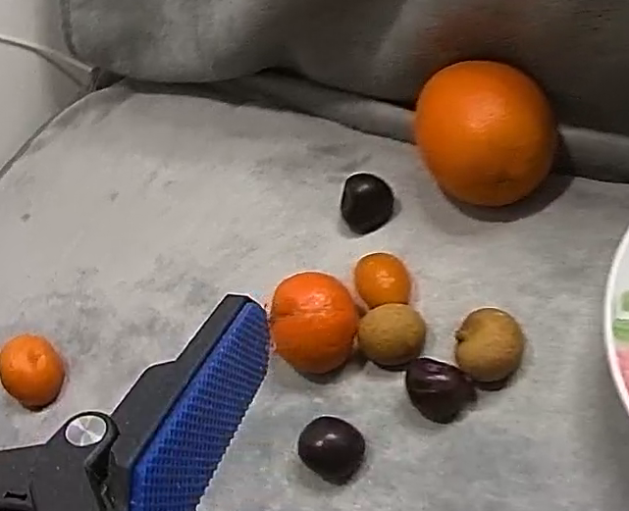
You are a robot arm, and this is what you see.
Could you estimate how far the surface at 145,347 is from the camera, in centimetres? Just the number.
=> 29.9
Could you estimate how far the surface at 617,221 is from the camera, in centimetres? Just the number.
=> 24.6
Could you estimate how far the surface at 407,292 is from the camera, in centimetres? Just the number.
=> 25.5
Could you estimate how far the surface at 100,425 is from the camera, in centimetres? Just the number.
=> 8.7
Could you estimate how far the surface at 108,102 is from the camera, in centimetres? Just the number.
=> 47.2
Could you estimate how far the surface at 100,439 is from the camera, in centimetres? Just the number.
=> 8.4
